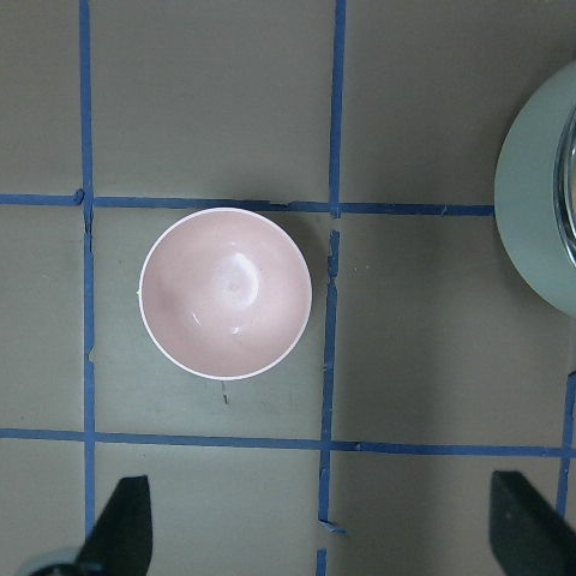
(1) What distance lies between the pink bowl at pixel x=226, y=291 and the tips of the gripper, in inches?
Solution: 15.1 inches.
